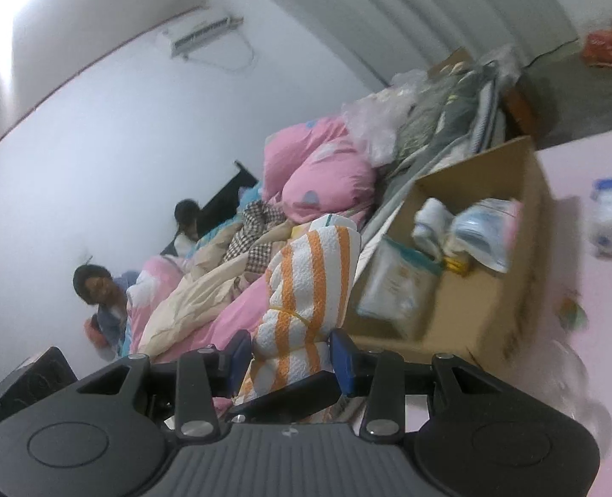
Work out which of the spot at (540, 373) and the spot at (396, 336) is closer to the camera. the spot at (540, 373)
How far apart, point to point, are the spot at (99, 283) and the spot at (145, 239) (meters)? 0.9 m
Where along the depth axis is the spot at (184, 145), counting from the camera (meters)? 2.3 m
